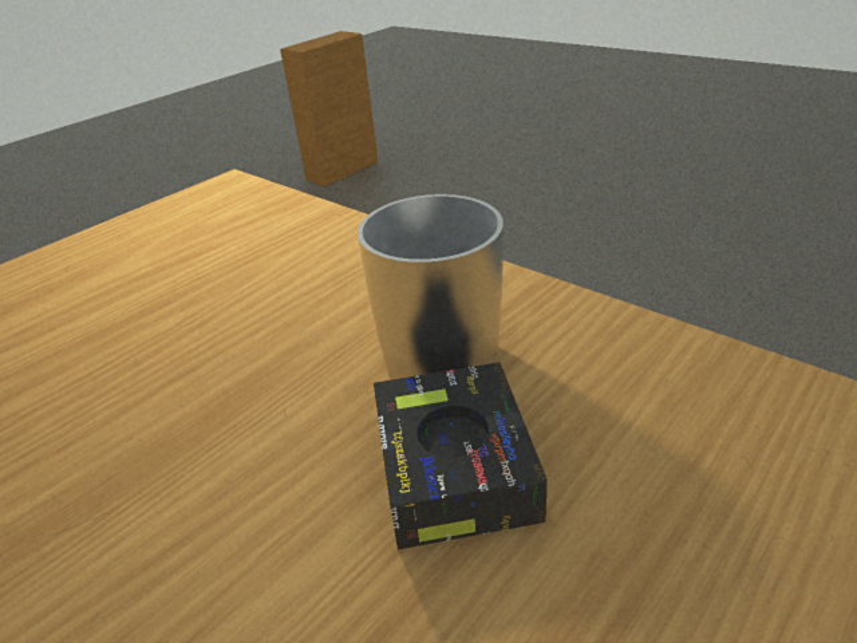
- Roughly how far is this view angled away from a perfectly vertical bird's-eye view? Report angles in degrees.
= 55
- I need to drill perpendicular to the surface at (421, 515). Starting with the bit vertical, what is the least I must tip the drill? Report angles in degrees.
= 90
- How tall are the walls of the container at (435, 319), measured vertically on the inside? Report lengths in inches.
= 4
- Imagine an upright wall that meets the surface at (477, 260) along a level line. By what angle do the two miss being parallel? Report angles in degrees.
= 0
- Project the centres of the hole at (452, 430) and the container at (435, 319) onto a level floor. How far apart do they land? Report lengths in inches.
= 4
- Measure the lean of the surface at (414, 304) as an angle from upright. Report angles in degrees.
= 2
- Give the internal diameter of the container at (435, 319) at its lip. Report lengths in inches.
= 3
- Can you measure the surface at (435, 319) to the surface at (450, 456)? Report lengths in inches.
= 3
